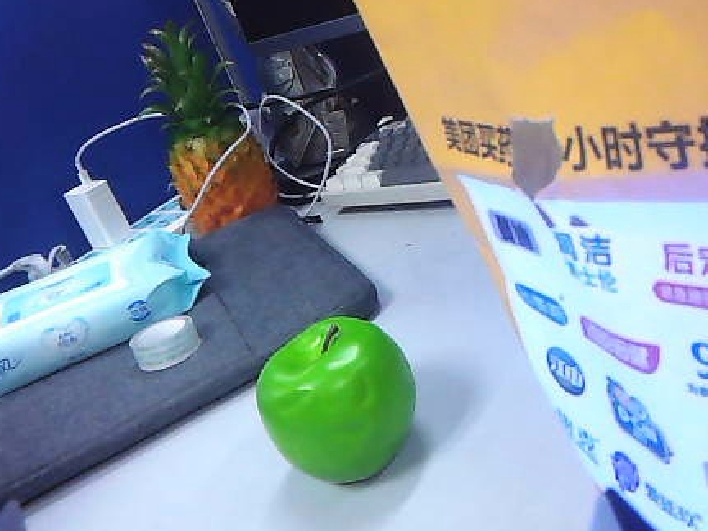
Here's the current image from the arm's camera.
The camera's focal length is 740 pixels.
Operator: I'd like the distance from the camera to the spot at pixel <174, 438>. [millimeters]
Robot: 501
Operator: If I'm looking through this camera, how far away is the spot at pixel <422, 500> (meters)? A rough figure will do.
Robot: 0.37
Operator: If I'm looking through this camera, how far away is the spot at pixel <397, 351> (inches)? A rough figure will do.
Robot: 15
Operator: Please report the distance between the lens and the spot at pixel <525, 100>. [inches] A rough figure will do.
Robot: 5
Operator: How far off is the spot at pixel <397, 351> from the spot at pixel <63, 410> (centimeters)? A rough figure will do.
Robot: 28
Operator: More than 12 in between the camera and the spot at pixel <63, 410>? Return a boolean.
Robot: true
